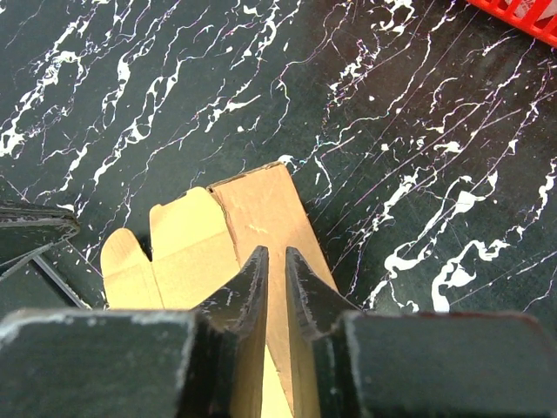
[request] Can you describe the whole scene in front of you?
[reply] I'm looking down at a dark surface with a white marble-like pattern, with brown cardboard lying on it just beyond my gripper. Part of a red slotted plastic container shows in the top right corner, and a dark object sticks in from the left edge.
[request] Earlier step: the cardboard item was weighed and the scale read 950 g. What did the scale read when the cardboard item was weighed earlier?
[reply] 950 g
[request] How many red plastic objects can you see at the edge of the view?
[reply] There is one red plastic object.
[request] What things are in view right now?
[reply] I can see brown cardboard, part of a red slotted plastic container, a dark object at the left edge, my black gripper fingers and a marble-patterned surface.
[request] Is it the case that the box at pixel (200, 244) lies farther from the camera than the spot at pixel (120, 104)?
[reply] No
